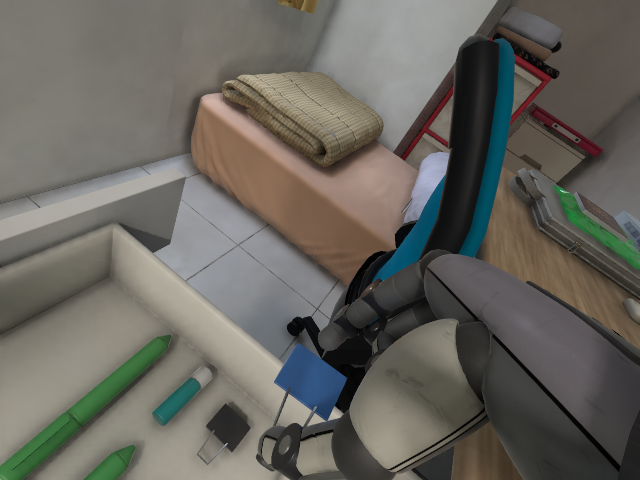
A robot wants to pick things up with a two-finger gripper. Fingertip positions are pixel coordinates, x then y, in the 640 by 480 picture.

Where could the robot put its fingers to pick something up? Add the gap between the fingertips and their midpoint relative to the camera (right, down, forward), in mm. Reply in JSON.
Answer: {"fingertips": [[166, 380], [199, 413]], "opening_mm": 36, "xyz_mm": [-108, 124, 252]}

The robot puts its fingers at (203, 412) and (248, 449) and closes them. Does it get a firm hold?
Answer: Yes

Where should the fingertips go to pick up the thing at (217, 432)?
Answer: [[195, 415], [243, 462]]

